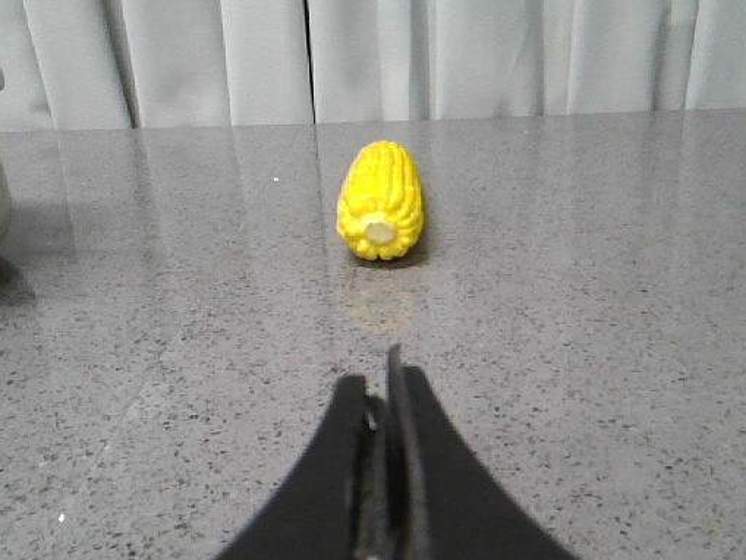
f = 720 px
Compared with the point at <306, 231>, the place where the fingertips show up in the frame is lower.
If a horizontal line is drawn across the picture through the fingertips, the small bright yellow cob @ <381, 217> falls above it.
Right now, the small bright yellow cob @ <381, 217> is 28.9 centimeters from the gripper tips.
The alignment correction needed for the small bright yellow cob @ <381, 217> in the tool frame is 0.2 centimeters right and 6.5 centimeters down.
